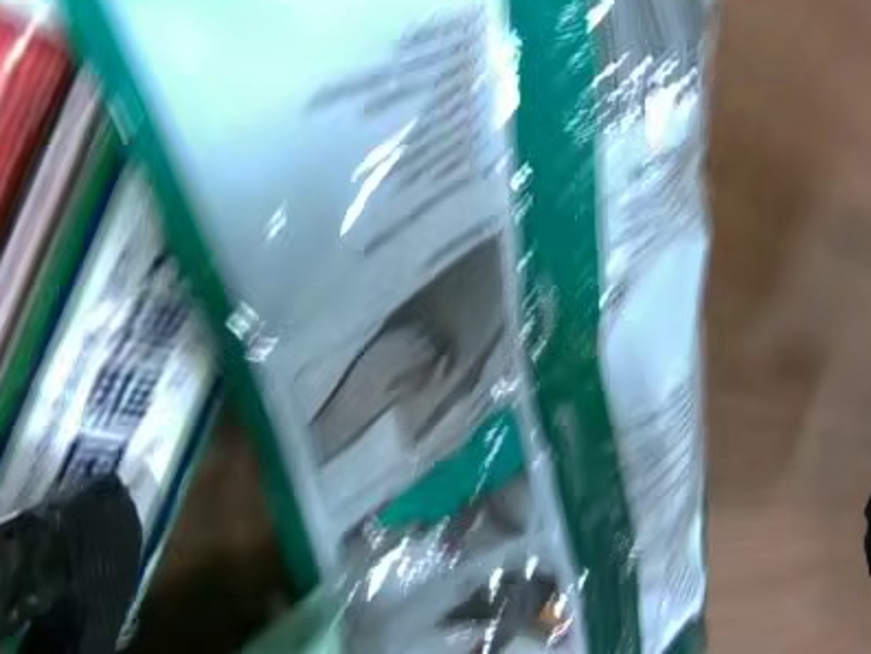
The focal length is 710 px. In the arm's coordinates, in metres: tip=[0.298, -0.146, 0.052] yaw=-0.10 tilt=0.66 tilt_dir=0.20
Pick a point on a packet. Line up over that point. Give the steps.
Packet: pixel (417, 238)
Spot straight below the gripper: (301, 345)
Gap right in the image ≈ 0.013 m
Gap up in the image ≈ 0.027 m
Image right, in the arm's axes = (cos(yaw), sin(yaw)) = (cos(-0.10), sin(-0.10)) = (0.995, -0.100)
Image up, in the arm's axes = (-sin(yaw), cos(yaw)) = (0.100, 0.995)
Move = gap right × image right + gap up × image up = 0.013 × (0.995, -0.100) + 0.027 × (0.100, 0.995) = (0.016, 0.026) m
New position = tip + move = (0.298, -0.146) + (0.016, 0.026) = (0.314, -0.120) m
Distance to move = √(0.016² + 0.026²) = 0.031 m
Lined up before moving (within 0.02 m)? 0.031 ≥ 0.02, so no
